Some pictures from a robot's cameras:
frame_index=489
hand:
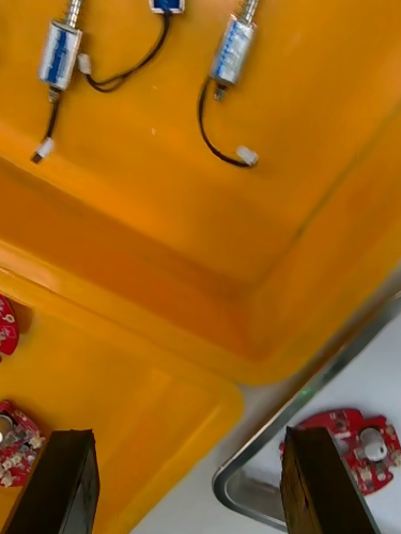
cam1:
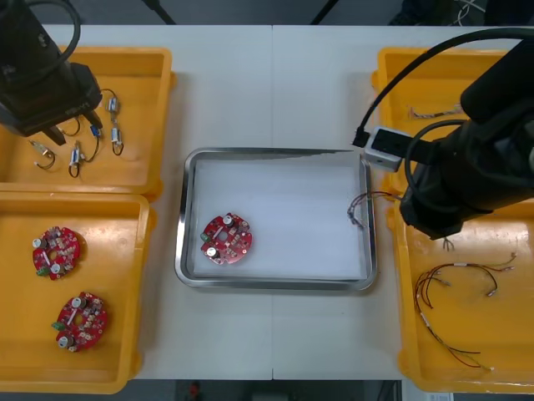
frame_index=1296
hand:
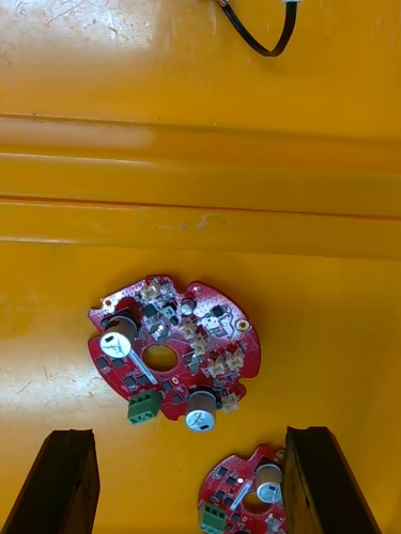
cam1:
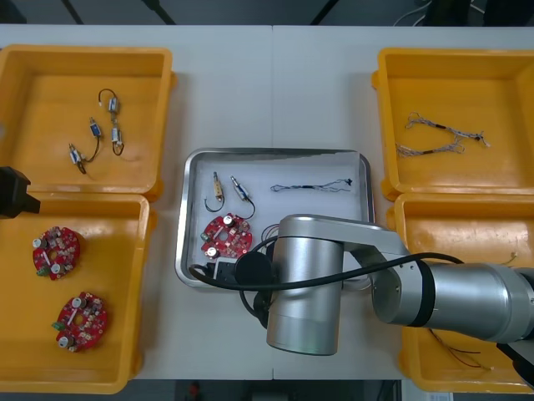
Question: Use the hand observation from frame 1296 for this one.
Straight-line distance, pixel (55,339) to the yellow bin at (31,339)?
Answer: ~0.5 in

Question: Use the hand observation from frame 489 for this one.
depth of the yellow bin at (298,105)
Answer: ~8.7 in

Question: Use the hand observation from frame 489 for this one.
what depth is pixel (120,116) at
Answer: ~8.9 in

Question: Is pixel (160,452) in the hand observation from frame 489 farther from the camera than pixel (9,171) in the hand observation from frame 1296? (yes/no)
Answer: yes

